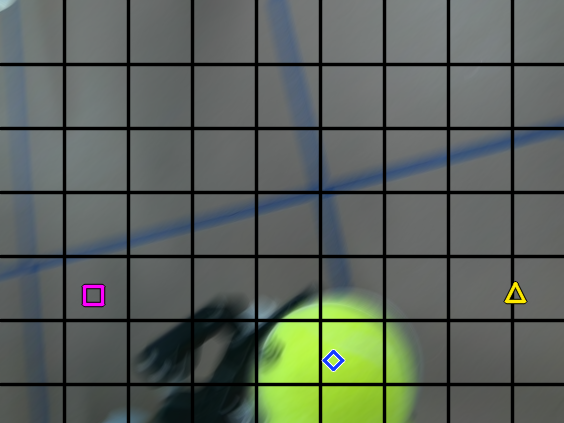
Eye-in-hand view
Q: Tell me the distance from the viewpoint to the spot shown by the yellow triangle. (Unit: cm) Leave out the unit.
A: 36.4
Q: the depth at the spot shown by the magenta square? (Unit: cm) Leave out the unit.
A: 50.0
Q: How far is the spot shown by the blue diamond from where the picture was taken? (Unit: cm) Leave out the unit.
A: 16.1
